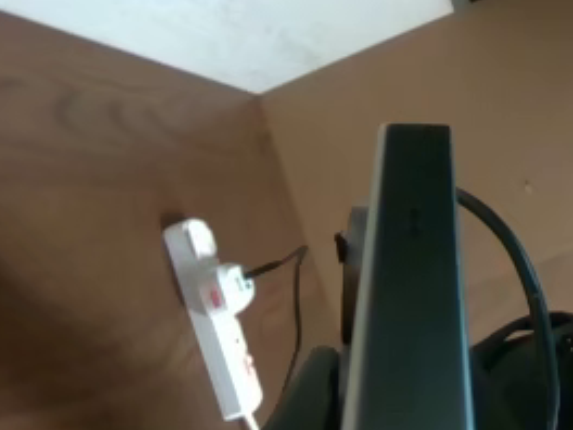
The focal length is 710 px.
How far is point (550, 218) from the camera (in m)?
1.057
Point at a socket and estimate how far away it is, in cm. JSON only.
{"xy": [220, 320], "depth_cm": 72.7}
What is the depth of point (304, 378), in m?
0.081
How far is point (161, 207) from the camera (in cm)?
75.7
